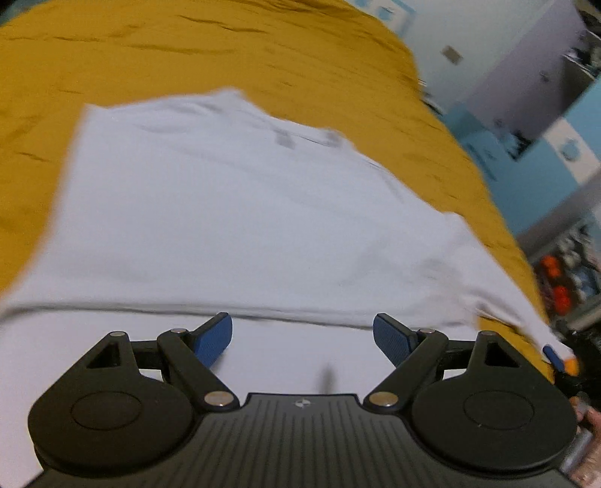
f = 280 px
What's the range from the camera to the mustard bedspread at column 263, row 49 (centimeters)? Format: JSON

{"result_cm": 55.1}

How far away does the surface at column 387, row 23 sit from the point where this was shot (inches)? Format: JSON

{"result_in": 54.1}

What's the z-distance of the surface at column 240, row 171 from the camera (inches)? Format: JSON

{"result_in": 10.1}

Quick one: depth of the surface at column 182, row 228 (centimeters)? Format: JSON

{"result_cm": 18.5}

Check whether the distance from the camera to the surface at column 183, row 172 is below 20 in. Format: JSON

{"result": true}

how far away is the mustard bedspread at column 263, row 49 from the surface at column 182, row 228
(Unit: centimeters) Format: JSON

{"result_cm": 60.4}

